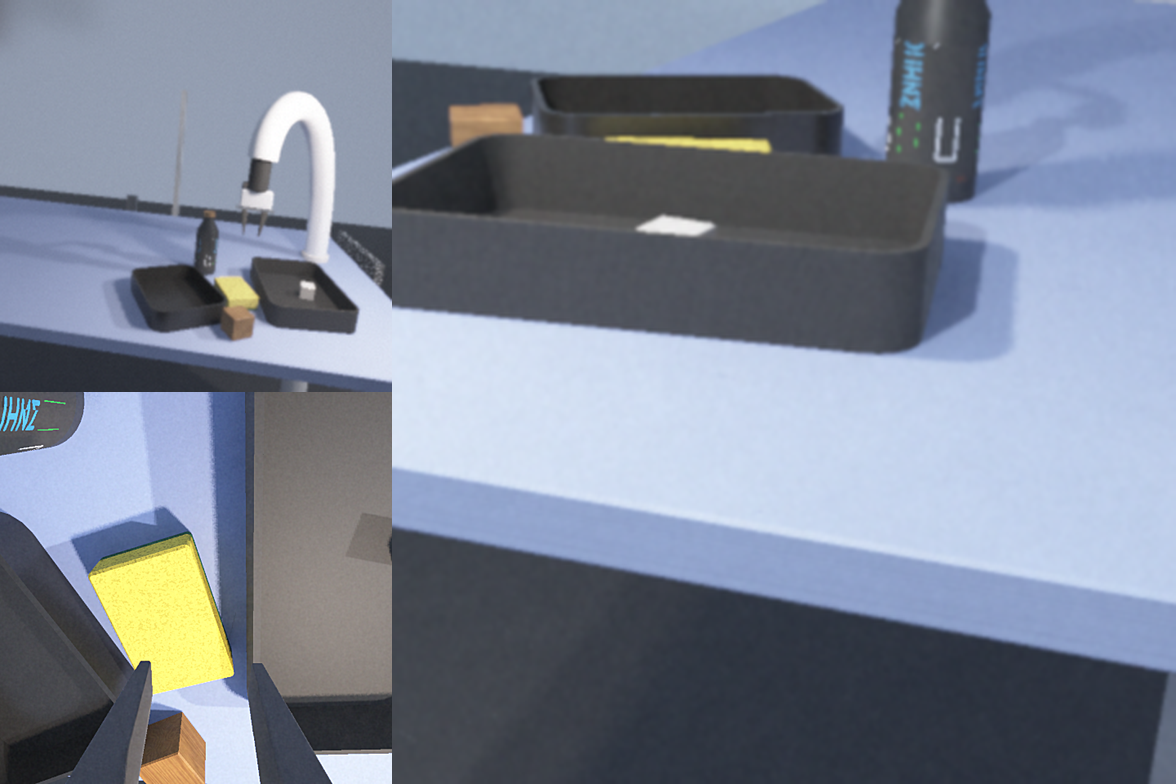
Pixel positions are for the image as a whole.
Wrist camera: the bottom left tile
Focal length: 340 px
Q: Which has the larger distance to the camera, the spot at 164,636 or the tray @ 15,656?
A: the tray @ 15,656
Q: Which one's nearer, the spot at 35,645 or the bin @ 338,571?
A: the bin @ 338,571
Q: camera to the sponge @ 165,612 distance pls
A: around 24.4 cm
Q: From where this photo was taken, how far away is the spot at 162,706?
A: around 32.7 cm
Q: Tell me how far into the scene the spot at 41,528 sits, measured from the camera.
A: around 25.5 cm
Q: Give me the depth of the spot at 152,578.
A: around 23.3 cm
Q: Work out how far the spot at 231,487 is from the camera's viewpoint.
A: around 23.7 cm
